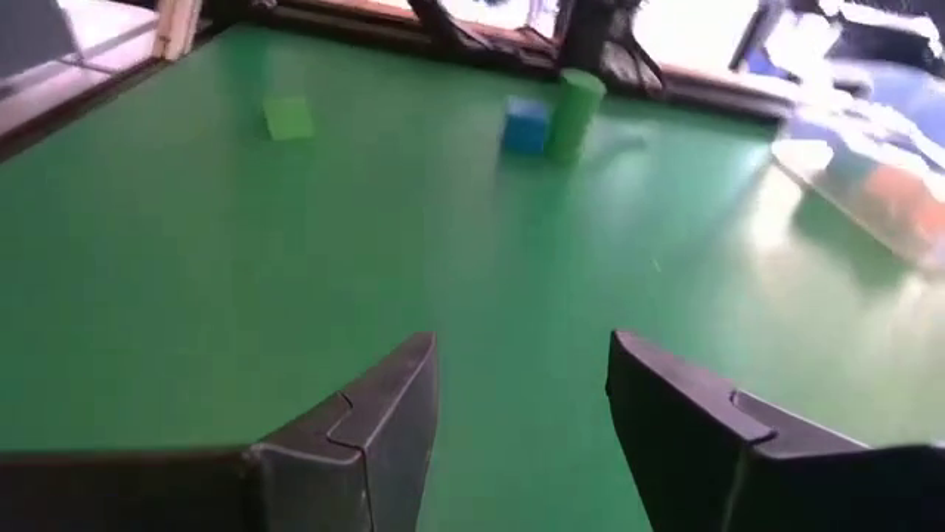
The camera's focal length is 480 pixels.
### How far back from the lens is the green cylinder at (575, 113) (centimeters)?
35.0 cm

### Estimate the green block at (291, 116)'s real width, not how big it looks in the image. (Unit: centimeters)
3.1 cm

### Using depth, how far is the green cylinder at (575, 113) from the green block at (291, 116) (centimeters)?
20.3 cm

